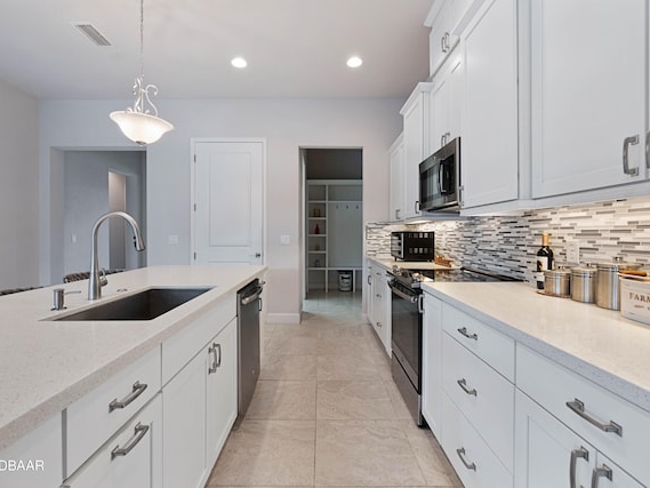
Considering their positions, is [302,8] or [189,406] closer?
[189,406]

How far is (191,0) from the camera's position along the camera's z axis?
99.5 inches

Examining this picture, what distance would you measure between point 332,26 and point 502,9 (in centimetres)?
173

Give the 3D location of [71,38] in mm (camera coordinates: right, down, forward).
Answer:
(-2279, -1847, 3010)

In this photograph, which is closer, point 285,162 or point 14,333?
point 14,333

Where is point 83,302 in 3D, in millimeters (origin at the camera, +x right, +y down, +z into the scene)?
(-990, 239, 1376)

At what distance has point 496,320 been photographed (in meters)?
1.13

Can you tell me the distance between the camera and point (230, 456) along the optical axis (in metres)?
1.75

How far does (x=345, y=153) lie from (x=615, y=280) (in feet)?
17.2

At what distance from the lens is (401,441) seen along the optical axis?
1.89m

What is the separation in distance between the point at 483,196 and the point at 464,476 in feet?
4.11

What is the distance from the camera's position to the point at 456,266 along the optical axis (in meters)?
3.04

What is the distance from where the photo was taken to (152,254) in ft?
14.6

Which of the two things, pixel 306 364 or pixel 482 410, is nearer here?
pixel 482 410

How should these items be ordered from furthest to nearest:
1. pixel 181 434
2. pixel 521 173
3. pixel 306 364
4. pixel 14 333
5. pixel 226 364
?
pixel 306 364 > pixel 226 364 > pixel 521 173 > pixel 181 434 > pixel 14 333

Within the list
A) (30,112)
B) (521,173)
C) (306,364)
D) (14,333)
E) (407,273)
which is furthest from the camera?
(30,112)

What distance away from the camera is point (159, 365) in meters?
0.99

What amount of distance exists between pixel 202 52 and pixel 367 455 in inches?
141

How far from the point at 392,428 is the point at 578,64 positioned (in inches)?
76.7

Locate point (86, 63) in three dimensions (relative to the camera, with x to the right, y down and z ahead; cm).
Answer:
(-247, -186, 346)

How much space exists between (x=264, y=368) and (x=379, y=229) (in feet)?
7.78

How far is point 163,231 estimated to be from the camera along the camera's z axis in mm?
4445

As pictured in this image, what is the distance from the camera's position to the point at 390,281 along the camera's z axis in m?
2.62
